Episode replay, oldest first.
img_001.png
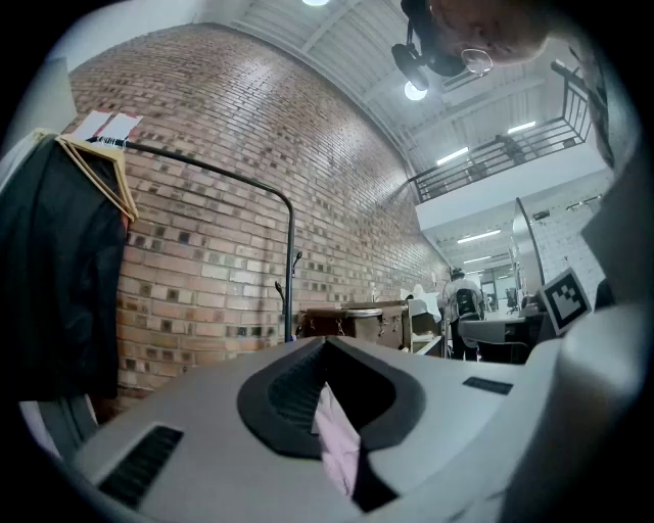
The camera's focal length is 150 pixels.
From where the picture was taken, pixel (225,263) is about 2.0 ft away.
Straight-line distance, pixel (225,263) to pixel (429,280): 11.5 ft.
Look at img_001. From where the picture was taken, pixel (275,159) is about 3.0 ft away.
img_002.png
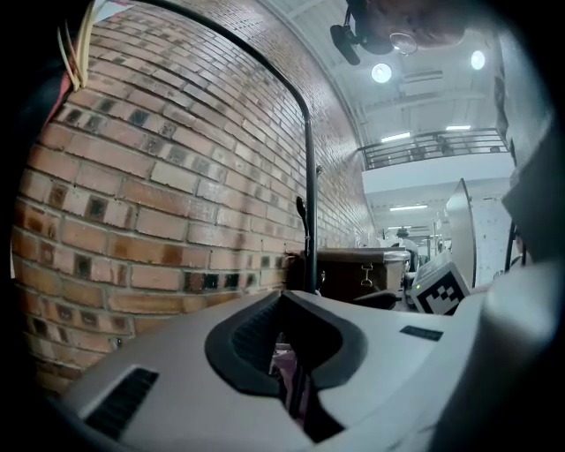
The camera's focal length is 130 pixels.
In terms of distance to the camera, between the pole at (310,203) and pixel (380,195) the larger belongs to pixel (380,195).
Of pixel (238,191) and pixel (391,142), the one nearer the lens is pixel (238,191).
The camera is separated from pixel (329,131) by 4.2 ft.
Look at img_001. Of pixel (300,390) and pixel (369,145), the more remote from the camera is pixel (369,145).
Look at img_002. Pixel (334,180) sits 3.8 ft from the camera.
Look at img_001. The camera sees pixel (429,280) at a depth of 9.6 ft.
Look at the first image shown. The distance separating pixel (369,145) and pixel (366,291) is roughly 8.2 ft.
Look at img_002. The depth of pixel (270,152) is 1.8 ft.
